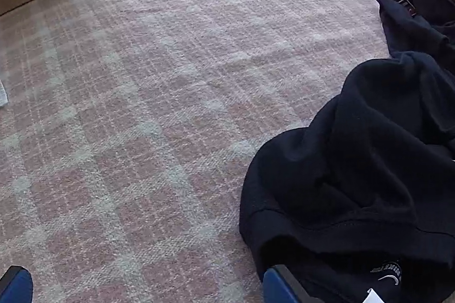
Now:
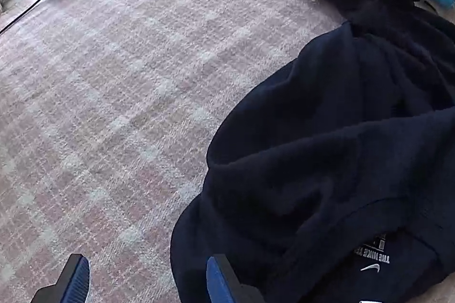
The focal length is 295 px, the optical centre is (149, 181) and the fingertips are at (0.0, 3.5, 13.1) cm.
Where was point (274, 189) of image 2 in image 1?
[375, 155]
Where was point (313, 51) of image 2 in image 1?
[408, 61]
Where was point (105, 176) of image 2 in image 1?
[223, 91]
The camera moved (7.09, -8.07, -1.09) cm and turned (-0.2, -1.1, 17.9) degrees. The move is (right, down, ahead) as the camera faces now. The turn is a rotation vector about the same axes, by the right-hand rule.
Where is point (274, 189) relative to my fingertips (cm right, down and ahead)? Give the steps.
Match in image 1: (375, 155)
Lens distortion: too large to triangulate
Depth ~ 15.4 cm
Right of the camera ~ 7.0 cm
Down from the camera ~ 0.5 cm
Offset = (right, down, depth) - fingertips = (7.0, 0.5, 15.4) - (0.0, 3.5, 13.1) = (7.0, -3.0, 2.3) cm
Between the fingers? no
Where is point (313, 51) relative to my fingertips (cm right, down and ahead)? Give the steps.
Match in image 1: (408, 61)
Lens distortion: too large to triangulate
Depth ~ 17.5 cm
Right of the camera ~ 11.8 cm
Down from the camera ~ -9.4 cm
Offset = (right, down, depth) - fingertips = (11.8, -9.4, 17.5) - (0.0, 3.5, 13.1) = (11.8, -12.9, 4.4) cm
Between the fingers? no
